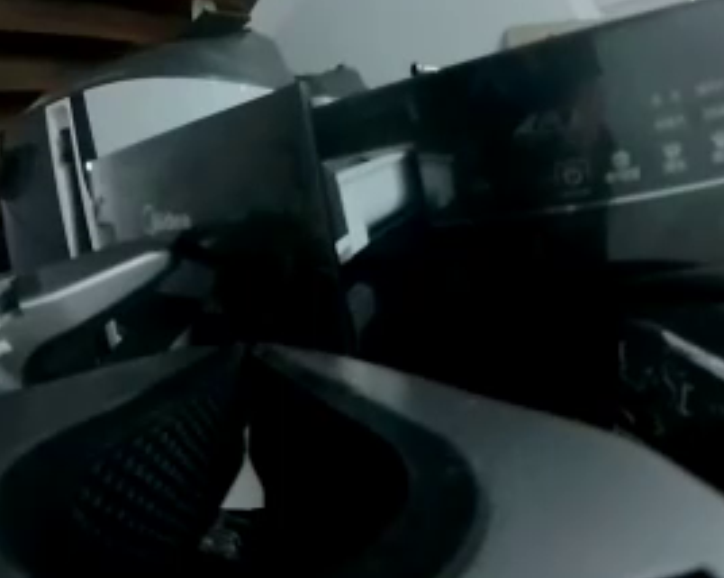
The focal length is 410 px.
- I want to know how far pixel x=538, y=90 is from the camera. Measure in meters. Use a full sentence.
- The distance from the camera to pixel x=538, y=90 is 0.207 m.
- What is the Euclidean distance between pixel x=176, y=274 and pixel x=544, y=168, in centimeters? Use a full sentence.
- The distance separating pixel x=176, y=274 and pixel x=544, y=168 is roughly 21.3 cm.
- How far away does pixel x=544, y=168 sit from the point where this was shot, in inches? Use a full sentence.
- The estimated depth of pixel x=544, y=168 from the camera is 8.7 in.
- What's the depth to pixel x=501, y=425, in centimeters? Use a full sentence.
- The camera sees pixel x=501, y=425 at a depth of 8.5 cm.
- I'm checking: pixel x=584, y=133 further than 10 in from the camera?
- No
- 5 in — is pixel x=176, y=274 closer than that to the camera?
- No
